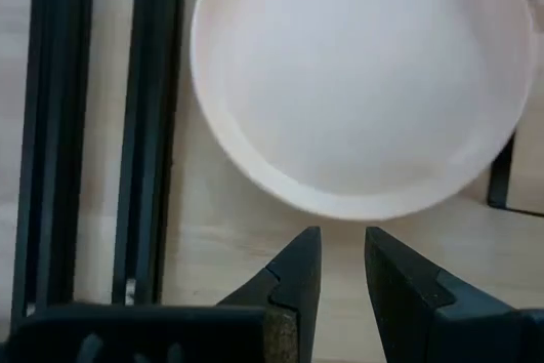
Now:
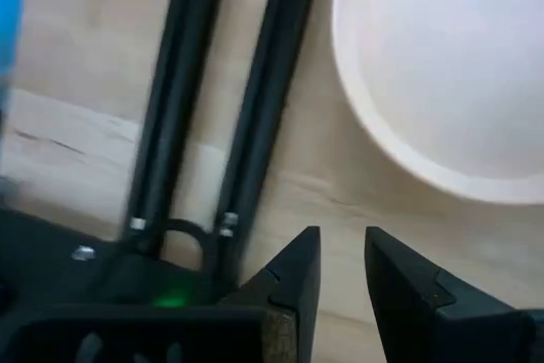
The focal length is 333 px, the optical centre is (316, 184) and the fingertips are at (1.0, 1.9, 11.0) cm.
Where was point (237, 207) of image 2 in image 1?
[135, 272]
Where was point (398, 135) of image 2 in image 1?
[280, 173]
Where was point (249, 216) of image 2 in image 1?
[153, 278]
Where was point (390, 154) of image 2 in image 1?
[273, 191]
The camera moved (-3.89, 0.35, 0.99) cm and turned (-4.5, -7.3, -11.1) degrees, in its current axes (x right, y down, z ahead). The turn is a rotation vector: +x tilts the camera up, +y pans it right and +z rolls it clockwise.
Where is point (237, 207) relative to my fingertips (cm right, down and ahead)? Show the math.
Match in image 1: (135, 272)
Lens distortion: small
Without the rotation = (135, 272) rotated by (4.5, 7.3, 11.1) degrees = (179, 211)
Disparity in x = 179 - 237 = -58 px
Pixels from centre = 179 - 316 = -137 px
Depth = (focal length * move right - pixels from centre * move ahead) / disparity = (333 * (-3.89) - (-137) * 0.99) / (-58) = (-1295.37 - (-135.63)) / (-58) = -1159.74 / (-58) = 20.0 cm
Right of the camera = (x - centre x) * depth / focal length = (237 - 316) * 20.0 / 333 = -4.7 cm
Down from the camera = (y - centre y) * depth / focal length = (207 - 184) * 20.0 / 333 = 1.4 cm
From the fingertips = (right, down, depth) - fingertips = (-4.7, 1.4, 20.0) - (1.0, 1.9, 11.0) = (-5.7, -0.5, 9.0) cm
Between the fingers? no
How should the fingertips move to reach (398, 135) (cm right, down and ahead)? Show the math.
Match in image 1: (280, 173)
Lens distortion: small
Without the rotation = (280, 173) rotated by (4.5, 7.3, 11.1) degrees = (328, 144)
Disparity in x = 328 - 398 = -70 px
Pixels from centre = 328 - 316 = 12 px
Depth = (focal length * move right - pixels from centre * move ahead) / disparity = (333 * (-3.89) - 12 * 0.99) / (-70) = (-1295.37 - 11.88) / (-70) = -1307.25 / (-70) = 18.7 cm
Right of the camera = (x - centre x) * depth / focal length = (398 - 316) * 18.7 / 333 = 4.6 cm
Down from the camera = (y - centre y) * depth / focal length = (135 - 184) * 18.7 / 333 = -2.8 cm
From the fingertips = (right, down, depth) - fingertips = (4.6, -2.8, 18.7) - (1.0, 1.9, 11.0) = (3.6, -4.7, 7.7) cm
Between the fingers? no
